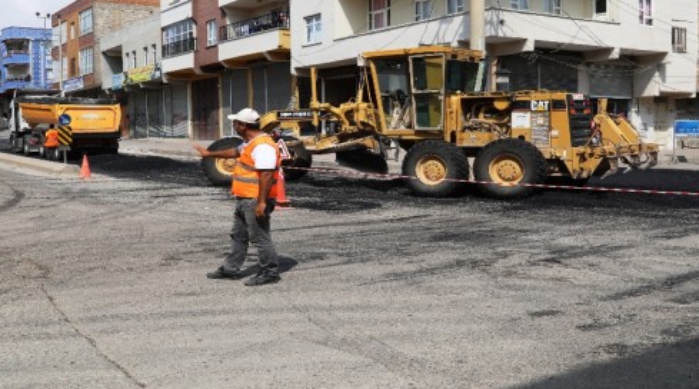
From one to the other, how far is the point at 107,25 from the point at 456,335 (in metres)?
54.9

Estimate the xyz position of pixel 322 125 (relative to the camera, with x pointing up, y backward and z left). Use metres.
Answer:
(1.55, -16.70, 0.61)

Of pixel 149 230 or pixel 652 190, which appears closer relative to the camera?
pixel 149 230

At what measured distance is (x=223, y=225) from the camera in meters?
11.3

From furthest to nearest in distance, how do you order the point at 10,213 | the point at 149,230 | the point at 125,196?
1. the point at 125,196
2. the point at 10,213
3. the point at 149,230

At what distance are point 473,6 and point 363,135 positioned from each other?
7.11m

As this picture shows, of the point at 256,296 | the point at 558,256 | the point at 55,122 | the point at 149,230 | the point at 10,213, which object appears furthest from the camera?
the point at 55,122

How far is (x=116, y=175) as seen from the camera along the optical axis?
2053cm

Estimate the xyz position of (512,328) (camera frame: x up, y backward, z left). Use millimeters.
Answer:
(-1018, -5766, -1245)

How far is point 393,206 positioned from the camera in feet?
44.1

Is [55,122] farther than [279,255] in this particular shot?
Yes

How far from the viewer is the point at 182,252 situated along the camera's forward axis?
9028mm

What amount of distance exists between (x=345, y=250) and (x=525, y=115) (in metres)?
6.46

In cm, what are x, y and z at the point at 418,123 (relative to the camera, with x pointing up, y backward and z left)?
(144, -1515, -139)

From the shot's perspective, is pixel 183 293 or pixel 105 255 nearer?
pixel 183 293

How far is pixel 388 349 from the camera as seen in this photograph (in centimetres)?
522

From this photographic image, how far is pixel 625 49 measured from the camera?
97.3ft

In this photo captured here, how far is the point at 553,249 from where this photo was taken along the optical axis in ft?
29.9

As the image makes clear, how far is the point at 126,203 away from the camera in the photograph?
14145 millimetres

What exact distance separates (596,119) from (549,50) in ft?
50.0

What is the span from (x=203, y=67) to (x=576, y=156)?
96.2 feet

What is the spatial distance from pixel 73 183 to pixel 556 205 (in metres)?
11.5

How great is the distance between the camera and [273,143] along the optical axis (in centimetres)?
711
